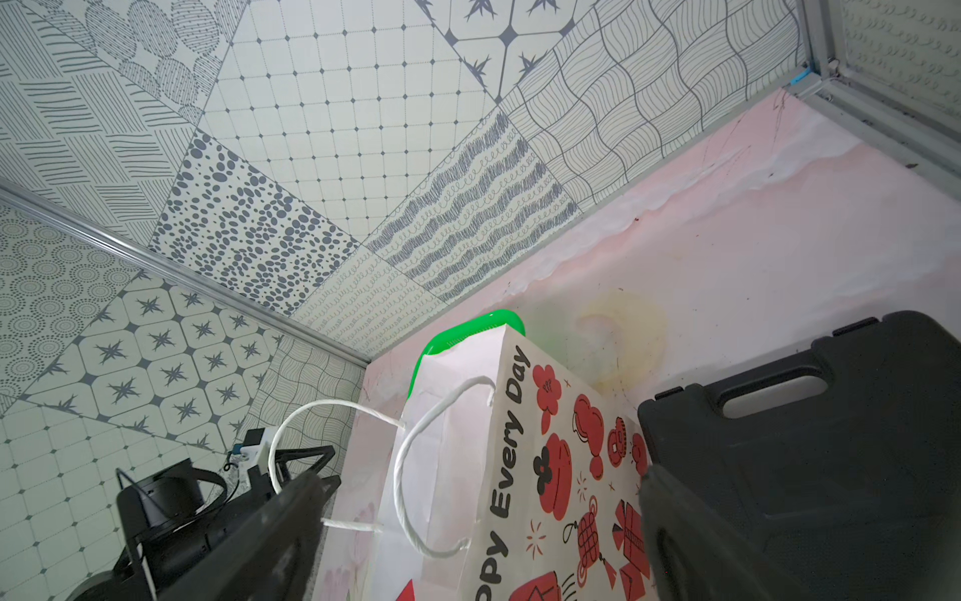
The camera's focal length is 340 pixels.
the black case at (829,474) lateral offset from jaws (meters): right 0.259
the bag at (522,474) approach depth from the gripper tips (meters): 0.098
forward gap from the fingertips along the tool axis to the black case (meters): 0.106
the bag horizontal side vs hand: right
